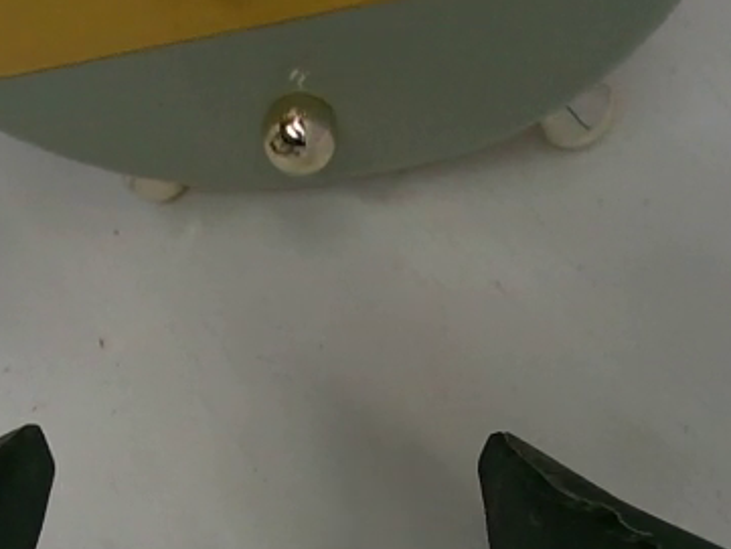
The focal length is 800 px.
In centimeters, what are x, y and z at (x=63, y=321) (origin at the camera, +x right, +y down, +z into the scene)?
(-11.8, 1.8, 30.2)

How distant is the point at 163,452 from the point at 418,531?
93mm

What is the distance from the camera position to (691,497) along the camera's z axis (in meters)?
0.22

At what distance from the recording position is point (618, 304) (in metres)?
0.25

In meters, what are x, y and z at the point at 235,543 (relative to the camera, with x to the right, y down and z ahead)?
(-0.042, 0.087, 0.246)

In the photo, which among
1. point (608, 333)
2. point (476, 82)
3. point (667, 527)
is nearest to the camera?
point (667, 527)

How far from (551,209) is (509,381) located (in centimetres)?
6.0

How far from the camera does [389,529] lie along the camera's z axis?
23.6cm

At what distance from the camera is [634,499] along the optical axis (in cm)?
22.3

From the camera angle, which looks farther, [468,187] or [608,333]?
[468,187]

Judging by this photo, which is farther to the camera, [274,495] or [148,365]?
[148,365]

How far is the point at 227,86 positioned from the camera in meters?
0.23

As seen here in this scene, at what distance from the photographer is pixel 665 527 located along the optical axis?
0.323 ft

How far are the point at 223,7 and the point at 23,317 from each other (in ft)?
0.56

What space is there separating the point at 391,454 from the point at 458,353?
0.04 metres

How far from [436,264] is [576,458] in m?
0.08

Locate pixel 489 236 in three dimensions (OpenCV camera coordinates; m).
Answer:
(0.040, -0.012, 0.270)

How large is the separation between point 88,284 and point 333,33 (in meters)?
0.15

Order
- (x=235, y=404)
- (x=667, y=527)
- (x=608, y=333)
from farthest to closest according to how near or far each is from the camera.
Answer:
(x=235, y=404) > (x=608, y=333) > (x=667, y=527)

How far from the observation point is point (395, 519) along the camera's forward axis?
0.777 feet

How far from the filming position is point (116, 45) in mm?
213

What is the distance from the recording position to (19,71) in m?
0.22
